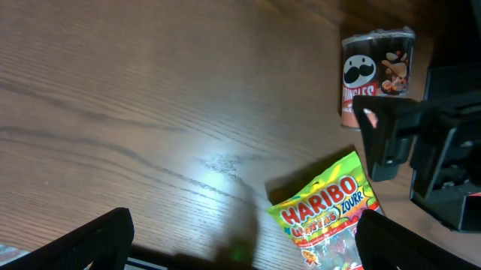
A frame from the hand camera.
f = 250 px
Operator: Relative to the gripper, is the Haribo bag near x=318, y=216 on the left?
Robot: no
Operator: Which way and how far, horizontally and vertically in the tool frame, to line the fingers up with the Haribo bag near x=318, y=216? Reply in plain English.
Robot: To center the Haribo bag near x=318, y=216 on the tool axis, the gripper moves 102 mm to the right and 168 mm down.
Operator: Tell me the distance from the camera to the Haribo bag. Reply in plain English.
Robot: Measured from the camera, the Haribo bag is 324 mm away.
